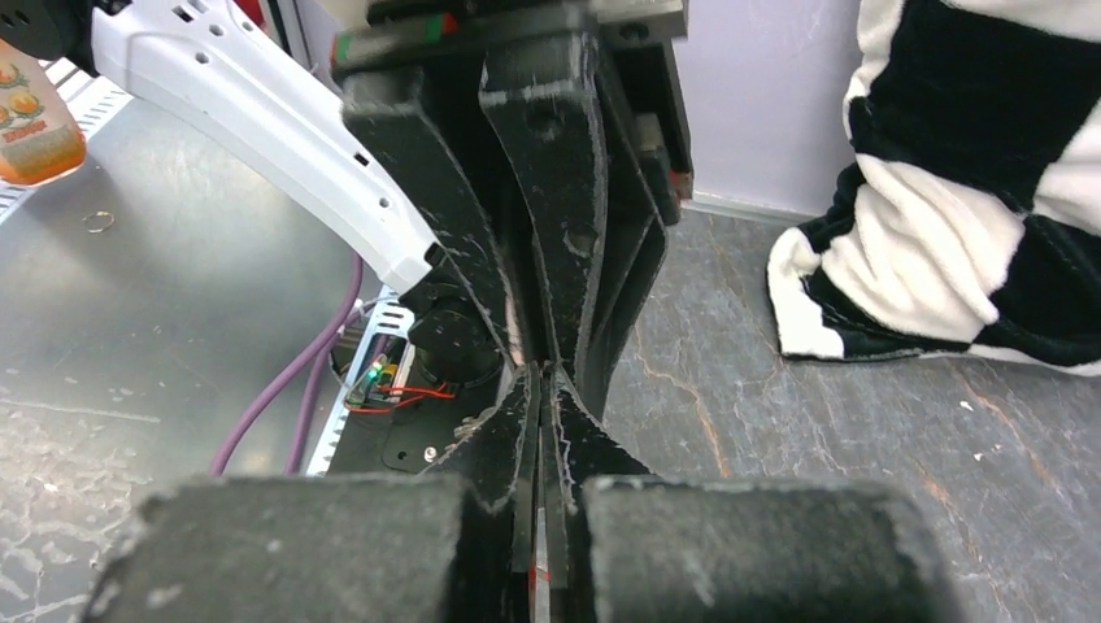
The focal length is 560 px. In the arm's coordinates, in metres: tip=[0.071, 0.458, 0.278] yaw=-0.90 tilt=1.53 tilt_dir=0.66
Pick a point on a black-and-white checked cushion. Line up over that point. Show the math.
Black-and-white checked cushion: pixel (945, 262)
Where the gripper would land: (496, 584)
Gap right in the image ≈ 0.327 m
Gap up in the image ≈ 0.211 m
Image right, in the arm's axes = (cos(yaw), sin(yaw)) = (cos(-0.90), sin(-0.90)) = (0.622, -0.783)
Image up, in the arm's axes = (-sin(yaw), cos(yaw)) = (0.783, 0.622)
Move = gap right × image right + gap up × image up = 0.327 × (0.622, -0.783) + 0.211 × (0.783, 0.622) = (0.369, -0.125) m
Goal = tip + move = (0.071, 0.458) + (0.369, -0.125) = (0.440, 0.333) m
Distance to move = √(0.369² + (-0.125)²) = 0.390 m
Lined up to begin with (within 0.02 m)? 0.390 ≥ 0.02, so no
